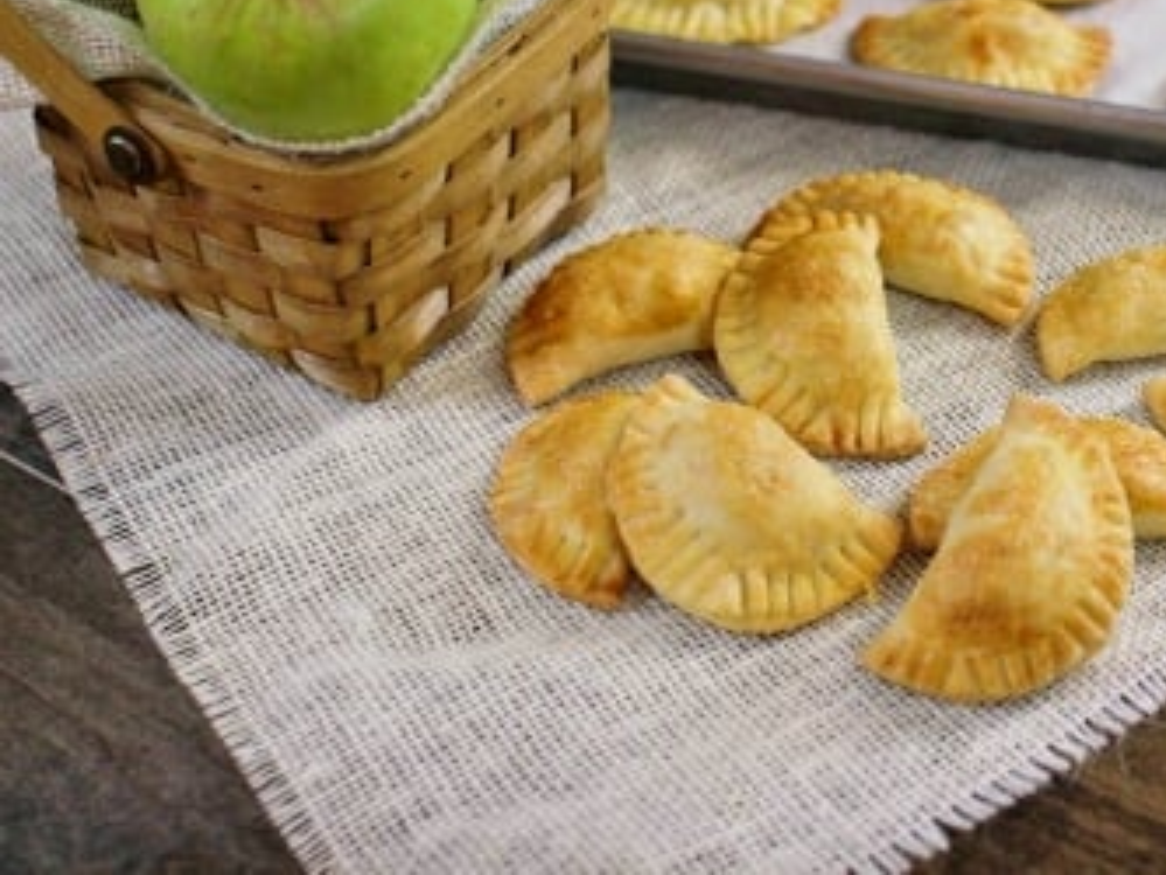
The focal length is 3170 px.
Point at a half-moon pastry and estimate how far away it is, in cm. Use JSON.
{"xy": [1017, 568], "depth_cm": 73.8}
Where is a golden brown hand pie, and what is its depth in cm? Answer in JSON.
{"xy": [1136, 467], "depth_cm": 77.5}
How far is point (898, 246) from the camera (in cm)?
85.2
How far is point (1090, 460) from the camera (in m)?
0.766
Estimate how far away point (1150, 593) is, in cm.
76.6
